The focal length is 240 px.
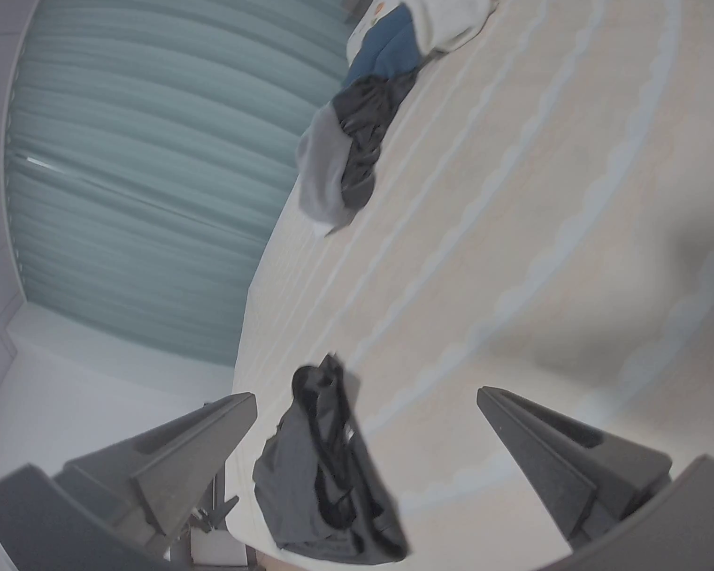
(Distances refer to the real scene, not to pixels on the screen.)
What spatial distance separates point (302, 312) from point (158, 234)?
1.702 m

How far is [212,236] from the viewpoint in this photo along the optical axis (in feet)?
5.128

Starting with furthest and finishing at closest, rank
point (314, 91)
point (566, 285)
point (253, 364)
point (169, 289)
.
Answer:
point (169, 289)
point (314, 91)
point (253, 364)
point (566, 285)

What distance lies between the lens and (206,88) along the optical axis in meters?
0.987

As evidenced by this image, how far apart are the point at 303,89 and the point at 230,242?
112.8cm

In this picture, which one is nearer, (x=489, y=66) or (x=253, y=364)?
(x=489, y=66)

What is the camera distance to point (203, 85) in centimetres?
96.7

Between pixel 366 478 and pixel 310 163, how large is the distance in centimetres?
39.6

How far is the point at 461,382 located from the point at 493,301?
5.8 centimetres

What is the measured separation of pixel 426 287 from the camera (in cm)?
20.6

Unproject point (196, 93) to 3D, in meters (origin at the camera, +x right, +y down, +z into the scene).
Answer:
(-0.920, -1.076, 0.986)

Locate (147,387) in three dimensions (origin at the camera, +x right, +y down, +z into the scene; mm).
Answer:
(-1980, 988, 1769)

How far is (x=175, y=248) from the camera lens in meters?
1.544

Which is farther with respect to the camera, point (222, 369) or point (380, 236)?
point (222, 369)

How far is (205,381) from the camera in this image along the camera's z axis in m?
2.173

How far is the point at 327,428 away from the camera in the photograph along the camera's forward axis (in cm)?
24.3

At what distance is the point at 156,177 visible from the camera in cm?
120.9

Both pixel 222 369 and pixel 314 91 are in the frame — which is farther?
pixel 222 369

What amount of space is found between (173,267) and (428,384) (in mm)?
2091

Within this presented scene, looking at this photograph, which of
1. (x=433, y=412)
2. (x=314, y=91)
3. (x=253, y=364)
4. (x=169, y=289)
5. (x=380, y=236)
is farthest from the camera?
(x=169, y=289)

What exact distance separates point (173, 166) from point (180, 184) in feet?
0.398

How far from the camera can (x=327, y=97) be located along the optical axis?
118.5 centimetres

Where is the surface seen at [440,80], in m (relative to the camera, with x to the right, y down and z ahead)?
(0.117, -0.284, 0.263)
